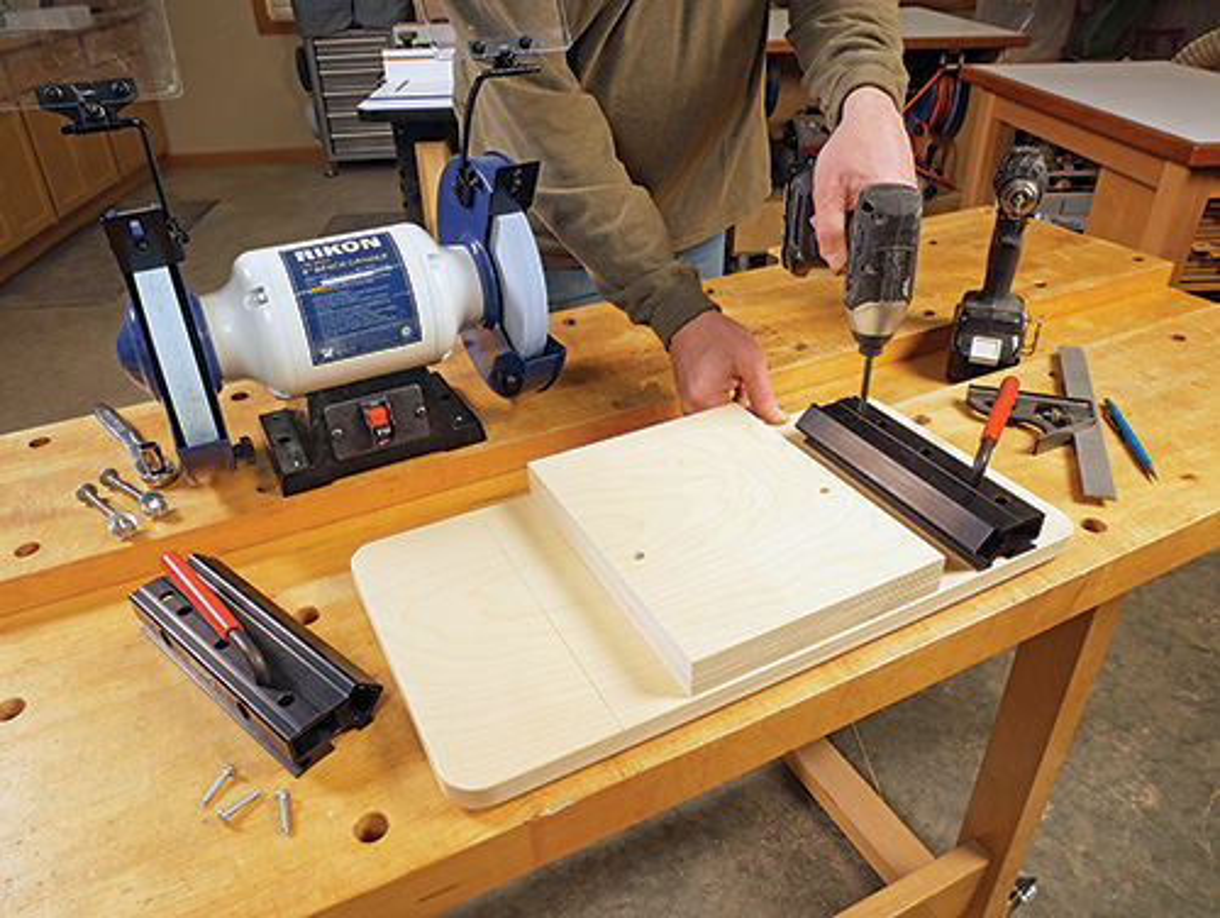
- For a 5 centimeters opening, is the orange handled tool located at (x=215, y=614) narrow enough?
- yes
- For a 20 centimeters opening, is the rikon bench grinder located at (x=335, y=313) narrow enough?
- no
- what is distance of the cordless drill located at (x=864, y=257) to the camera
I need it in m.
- roughly 1.005 meters
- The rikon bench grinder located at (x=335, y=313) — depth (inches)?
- roughly 39.0 inches
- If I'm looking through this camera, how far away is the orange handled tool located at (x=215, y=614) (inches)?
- roughly 35.0 inches
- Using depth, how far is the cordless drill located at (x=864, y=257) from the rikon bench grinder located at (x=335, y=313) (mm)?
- roughly 467 millimeters
